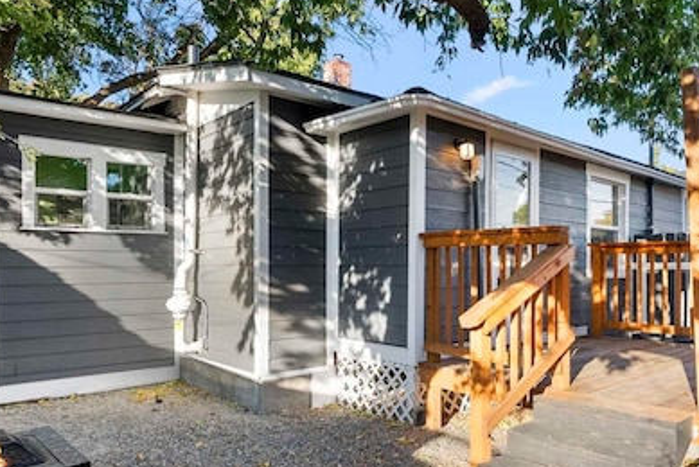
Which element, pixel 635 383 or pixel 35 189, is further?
pixel 35 189

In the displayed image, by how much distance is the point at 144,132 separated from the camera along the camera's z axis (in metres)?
7.35

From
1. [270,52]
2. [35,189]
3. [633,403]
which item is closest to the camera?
[633,403]

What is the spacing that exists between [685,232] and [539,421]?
7326 millimetres

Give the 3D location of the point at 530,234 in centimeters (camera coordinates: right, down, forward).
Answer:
(148, 1, 449)

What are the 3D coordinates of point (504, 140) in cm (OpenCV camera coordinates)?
(178, -104, 645)

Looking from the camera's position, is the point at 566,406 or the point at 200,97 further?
the point at 200,97

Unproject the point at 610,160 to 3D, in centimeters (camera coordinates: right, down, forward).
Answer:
(363, -100, 770)

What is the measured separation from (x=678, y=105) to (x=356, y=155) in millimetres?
4059

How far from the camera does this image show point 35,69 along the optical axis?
1405 centimetres

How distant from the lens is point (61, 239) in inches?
267

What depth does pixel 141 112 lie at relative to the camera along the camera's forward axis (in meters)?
7.86

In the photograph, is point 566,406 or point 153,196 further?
point 153,196

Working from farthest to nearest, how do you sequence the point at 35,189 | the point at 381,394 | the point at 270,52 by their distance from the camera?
the point at 270,52 > the point at 35,189 > the point at 381,394

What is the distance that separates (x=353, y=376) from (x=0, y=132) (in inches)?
178

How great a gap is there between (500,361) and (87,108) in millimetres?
5514

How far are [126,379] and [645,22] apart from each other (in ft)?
23.3

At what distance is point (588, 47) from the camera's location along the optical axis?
5825 mm

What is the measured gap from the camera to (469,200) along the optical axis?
5.97 m

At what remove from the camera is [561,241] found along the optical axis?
4202 millimetres

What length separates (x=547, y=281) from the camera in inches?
154

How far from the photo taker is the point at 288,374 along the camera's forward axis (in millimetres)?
6048

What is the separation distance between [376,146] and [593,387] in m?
3.24
